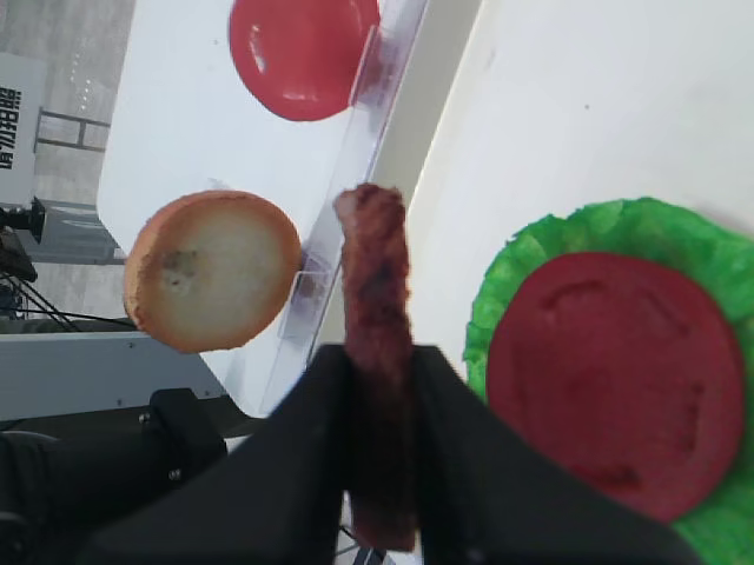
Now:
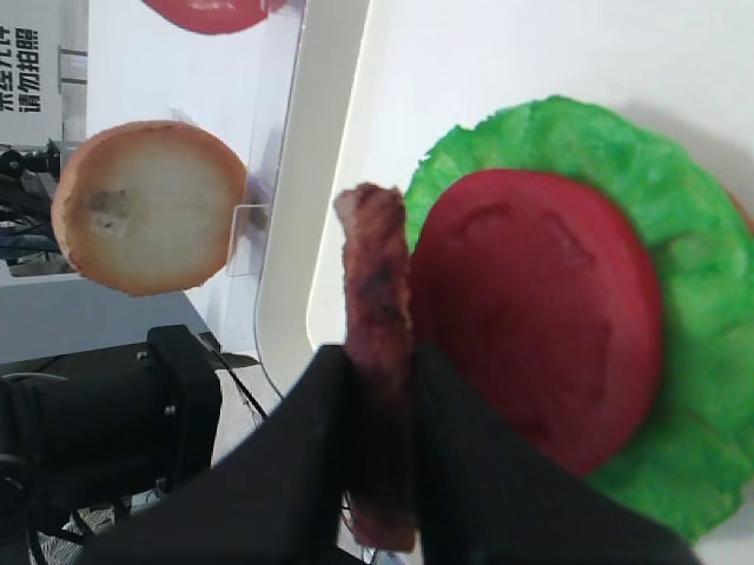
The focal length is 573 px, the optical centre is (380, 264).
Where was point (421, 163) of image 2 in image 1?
[507, 243]
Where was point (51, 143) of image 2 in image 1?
[36, 200]
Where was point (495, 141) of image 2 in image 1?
[584, 230]
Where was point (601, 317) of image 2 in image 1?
[693, 378]
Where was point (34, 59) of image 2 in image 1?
[13, 118]
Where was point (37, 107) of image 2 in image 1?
[8, 165]
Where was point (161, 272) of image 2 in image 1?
[212, 330]
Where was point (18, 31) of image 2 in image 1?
[1, 90]
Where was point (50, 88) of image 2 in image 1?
[24, 147]
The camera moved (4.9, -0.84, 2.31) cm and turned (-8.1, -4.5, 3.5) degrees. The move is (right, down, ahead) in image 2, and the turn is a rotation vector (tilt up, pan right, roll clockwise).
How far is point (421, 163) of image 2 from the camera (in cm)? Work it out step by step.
In image 1: (507, 243)
Lens distortion: small
Without the rotation = (507, 243) rotated by (8.1, 4.5, -3.5) degrees = (554, 150)
Disparity in x = 554 − 421 = 133 px
Pixels from centre = 554 − 380 = 174 px
Depth = (focal length × move right − pixels from centre × move ahead) ÷ disparity = (573 × 4.9 − 174 × 2.31) ÷ 133 = (2807.7 − 401.94) ÷ 133 = 2405.76 ÷ 133 = 18.1 cm
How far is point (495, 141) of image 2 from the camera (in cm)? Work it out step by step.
In image 1: (584, 230)
Lens distortion: small
Without the rotation = (584, 230) rotated by (8.1, 4.5, -3.5) degrees = (636, 130)
Disparity in x = 636 − 495 = 141 px
Pixels from centre = 636 − 380 = 256 px
Depth = (focal length × move right − pixels from centre × move ahead) ÷ disparity = (573 × 4.9 − 256 × 2.31) ÷ 141 = (2807.7 − 591.36) ÷ 141 = 2216.34 ÷ 141 = 15.7 cm
